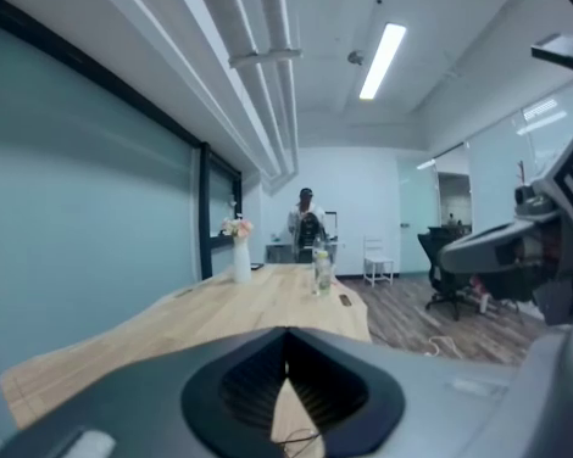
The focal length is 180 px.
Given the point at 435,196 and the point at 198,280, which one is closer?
the point at 198,280

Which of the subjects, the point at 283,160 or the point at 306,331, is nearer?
the point at 306,331

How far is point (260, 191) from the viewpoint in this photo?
241.1cm

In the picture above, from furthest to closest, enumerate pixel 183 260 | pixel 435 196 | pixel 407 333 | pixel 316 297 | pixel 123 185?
pixel 435 196, pixel 407 333, pixel 183 260, pixel 123 185, pixel 316 297

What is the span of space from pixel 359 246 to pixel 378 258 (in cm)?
41.5

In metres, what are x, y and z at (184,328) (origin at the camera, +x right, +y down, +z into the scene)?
(-0.286, 0.277, 0.433)

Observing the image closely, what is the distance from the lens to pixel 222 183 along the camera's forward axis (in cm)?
199.1

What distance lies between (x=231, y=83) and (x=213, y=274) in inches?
63.85

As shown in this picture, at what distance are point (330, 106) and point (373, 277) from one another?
3.268 m

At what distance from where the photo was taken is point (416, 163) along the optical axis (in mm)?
3215

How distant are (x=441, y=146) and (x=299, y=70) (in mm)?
2887

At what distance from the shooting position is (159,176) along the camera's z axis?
40.11 inches

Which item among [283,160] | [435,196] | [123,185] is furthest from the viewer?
[435,196]

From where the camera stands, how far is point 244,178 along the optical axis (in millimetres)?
2394

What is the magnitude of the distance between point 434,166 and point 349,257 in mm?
2654

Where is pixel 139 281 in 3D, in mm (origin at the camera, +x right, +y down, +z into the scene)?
(-819, 287, 833)

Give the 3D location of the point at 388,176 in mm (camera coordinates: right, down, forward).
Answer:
(1954, -1038, 3245)

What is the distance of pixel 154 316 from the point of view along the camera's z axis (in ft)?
1.584

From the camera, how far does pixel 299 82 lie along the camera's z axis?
2.520 meters

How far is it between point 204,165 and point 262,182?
48.09 inches

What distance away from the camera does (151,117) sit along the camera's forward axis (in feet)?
2.871

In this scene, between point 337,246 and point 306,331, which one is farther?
point 337,246

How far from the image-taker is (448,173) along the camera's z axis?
2940mm
